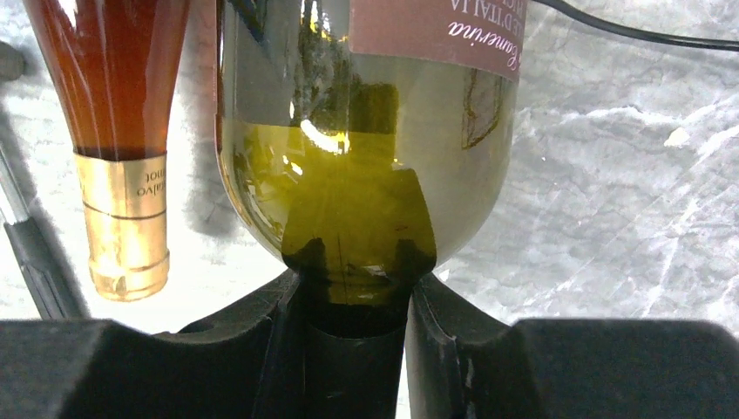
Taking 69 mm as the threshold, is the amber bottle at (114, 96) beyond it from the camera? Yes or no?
Yes.
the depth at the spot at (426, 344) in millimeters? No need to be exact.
70 mm.
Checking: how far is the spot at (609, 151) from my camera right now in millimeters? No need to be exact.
170 mm.
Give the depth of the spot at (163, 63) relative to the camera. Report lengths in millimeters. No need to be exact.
129 mm.
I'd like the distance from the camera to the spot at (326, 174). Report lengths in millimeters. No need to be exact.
72 mm.
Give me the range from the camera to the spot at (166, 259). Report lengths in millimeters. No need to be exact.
165 mm.
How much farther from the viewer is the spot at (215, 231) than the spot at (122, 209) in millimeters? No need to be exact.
59 mm.
